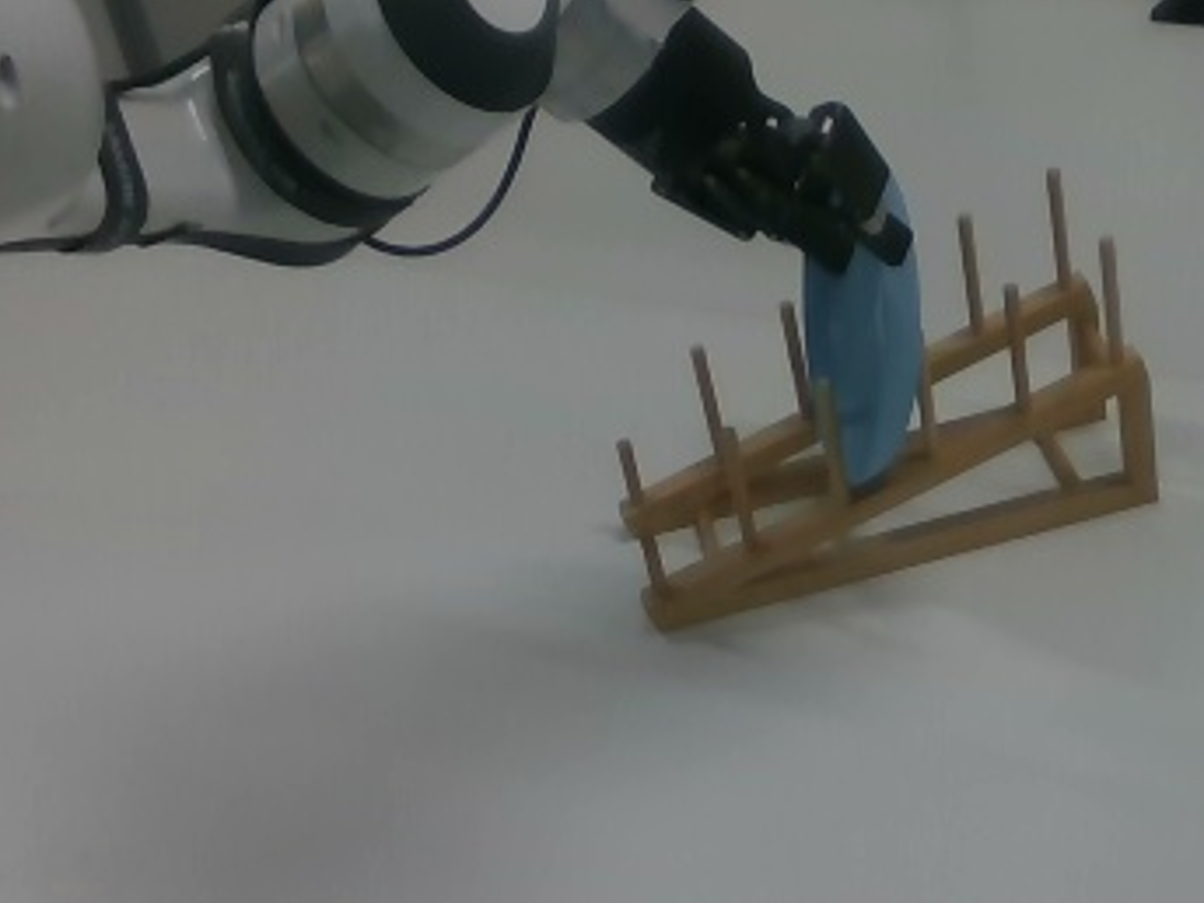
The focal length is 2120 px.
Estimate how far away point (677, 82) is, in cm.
96.7
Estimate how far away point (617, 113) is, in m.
0.974
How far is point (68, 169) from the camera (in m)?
0.685
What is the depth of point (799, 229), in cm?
108.6
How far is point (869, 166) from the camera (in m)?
1.024
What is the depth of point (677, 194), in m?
1.079
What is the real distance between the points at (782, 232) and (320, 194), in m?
0.272
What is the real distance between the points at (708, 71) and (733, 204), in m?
0.096
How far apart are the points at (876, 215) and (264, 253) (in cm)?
30.0
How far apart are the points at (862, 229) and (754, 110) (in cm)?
9.1
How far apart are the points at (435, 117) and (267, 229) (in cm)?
10.2
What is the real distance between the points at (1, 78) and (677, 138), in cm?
38.0
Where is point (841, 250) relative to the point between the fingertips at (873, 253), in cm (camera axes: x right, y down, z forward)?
-1.6, -0.3, 1.3
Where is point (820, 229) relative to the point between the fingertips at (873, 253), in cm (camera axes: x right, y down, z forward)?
-2.7, -1.3, 0.4
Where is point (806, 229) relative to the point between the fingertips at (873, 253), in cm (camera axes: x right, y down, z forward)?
-3.4, -1.2, -0.3
